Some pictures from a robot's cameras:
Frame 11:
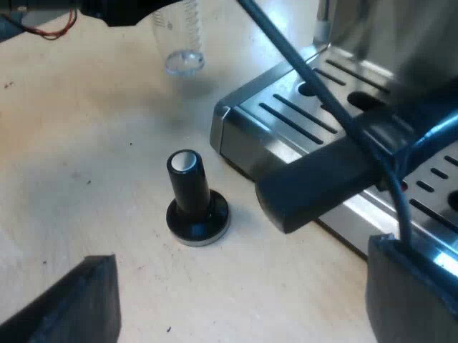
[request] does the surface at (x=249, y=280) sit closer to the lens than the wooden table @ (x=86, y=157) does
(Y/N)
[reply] Y
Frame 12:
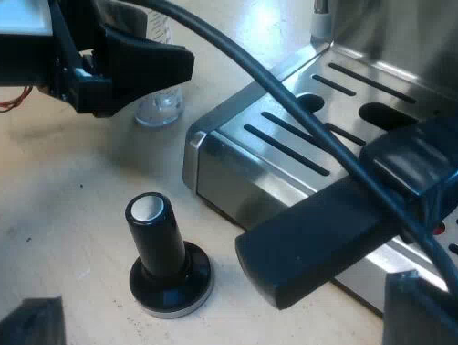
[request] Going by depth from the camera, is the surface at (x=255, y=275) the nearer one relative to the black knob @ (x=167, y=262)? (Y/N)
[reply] Y
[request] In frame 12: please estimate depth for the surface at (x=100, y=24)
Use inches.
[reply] Its depth is about 13.2 inches.
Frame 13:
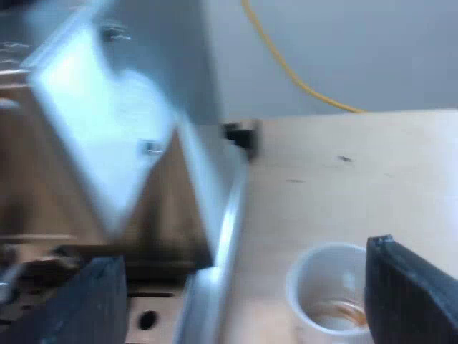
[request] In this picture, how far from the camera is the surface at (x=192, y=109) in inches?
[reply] It's roughly 13.6 inches from the lens.
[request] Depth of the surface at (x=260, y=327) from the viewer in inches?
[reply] Its depth is about 16.6 inches.
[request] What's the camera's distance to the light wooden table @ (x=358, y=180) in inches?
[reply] Maybe 21.5 inches.
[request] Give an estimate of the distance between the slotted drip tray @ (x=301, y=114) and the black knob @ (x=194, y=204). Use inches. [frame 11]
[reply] My estimate is 4.2 inches.
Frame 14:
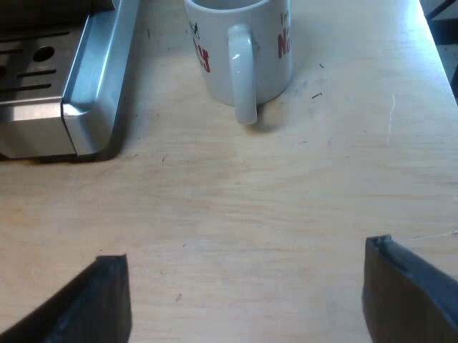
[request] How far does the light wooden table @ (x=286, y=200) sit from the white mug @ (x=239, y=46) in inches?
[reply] They're about 4.5 inches apart.
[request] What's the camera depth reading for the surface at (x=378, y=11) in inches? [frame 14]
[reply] The camera is 16.7 inches from the surface at (x=378, y=11).
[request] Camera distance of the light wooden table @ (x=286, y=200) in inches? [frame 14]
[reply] Approximately 12.6 inches.
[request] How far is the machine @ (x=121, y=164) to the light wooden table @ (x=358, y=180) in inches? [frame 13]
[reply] Around 14.8 inches.
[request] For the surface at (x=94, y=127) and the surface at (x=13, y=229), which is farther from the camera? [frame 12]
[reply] The surface at (x=94, y=127), it's more distant.
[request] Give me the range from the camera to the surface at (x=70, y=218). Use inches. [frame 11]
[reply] The depth is 14.3 inches.
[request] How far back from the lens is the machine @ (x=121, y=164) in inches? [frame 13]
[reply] Roughly 9.2 inches from the viewpoint.
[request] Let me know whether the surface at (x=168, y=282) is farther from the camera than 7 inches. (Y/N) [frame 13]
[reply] Y
